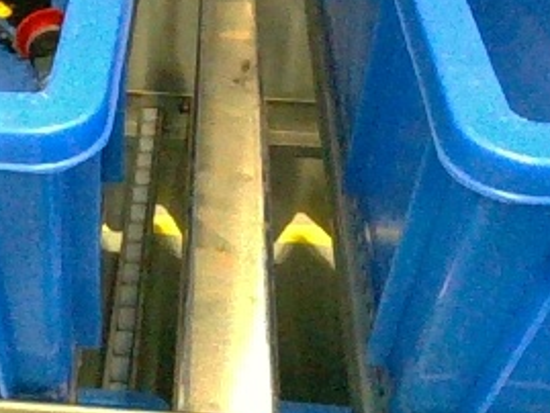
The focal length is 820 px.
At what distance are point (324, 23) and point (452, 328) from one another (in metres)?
0.271

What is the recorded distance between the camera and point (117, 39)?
246mm

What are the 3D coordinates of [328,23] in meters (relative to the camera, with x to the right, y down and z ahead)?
(0.032, -0.113, 0.510)

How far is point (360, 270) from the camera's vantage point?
39.6 cm

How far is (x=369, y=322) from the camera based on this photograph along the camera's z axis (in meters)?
0.375

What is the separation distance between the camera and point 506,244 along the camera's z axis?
25.9 cm

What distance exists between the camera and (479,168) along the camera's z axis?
228 mm

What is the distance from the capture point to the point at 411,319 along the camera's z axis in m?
0.321

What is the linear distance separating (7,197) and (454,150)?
13.1cm

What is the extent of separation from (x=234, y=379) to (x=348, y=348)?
74 mm

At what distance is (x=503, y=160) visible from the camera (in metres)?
0.224

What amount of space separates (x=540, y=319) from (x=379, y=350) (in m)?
0.093

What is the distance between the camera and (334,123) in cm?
46.2

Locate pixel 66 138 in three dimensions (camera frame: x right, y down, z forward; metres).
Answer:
(-0.056, -0.018, 0.215)

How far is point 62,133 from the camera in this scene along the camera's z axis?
0.698ft

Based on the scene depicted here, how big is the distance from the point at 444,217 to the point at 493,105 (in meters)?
0.051

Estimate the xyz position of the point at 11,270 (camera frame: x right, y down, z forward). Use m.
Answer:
(-0.090, 0.022, 0.271)
